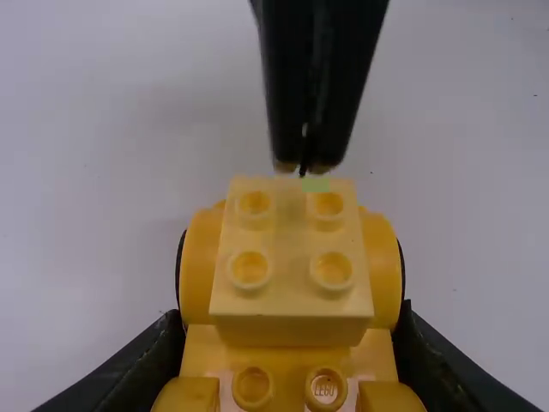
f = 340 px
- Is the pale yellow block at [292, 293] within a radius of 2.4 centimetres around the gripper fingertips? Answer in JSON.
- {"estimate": false}
